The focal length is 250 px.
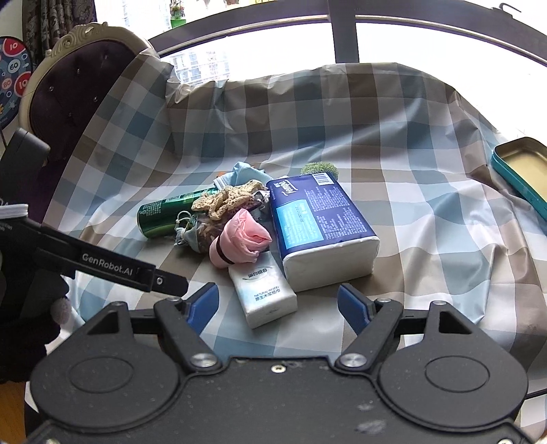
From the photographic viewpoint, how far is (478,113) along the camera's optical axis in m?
0.465

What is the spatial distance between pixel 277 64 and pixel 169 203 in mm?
611

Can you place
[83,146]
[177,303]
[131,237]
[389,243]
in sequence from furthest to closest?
[83,146]
[131,237]
[389,243]
[177,303]

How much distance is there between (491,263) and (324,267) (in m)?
0.206

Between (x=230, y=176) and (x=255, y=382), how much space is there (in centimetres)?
36.7

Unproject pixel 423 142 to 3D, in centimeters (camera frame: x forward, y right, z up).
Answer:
(48.3, 31.8, 18.3)

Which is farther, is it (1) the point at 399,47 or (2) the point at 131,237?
(1) the point at 399,47

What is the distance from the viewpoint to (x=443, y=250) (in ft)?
0.914

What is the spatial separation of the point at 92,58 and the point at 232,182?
65.7 cm

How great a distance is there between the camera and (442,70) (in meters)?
0.561

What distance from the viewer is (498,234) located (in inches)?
10.79

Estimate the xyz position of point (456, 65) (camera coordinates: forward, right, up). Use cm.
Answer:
(54.3, 55.9, 50.6)

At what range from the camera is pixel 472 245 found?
0.885ft

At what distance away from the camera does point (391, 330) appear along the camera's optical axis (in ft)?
0.230

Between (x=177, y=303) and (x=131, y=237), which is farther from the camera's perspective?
(x=131, y=237)

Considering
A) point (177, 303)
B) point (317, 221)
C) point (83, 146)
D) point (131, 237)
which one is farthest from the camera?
point (83, 146)

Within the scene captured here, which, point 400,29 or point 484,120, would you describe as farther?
point 400,29

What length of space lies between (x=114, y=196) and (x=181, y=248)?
364mm

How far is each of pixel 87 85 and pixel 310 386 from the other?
0.858 metres

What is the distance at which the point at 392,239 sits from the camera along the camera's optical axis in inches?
12.25

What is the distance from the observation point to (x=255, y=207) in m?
0.330

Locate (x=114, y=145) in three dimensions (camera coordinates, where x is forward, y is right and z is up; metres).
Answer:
(0.558, -0.447, 0.215)

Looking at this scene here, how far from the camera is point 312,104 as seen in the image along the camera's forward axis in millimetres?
535
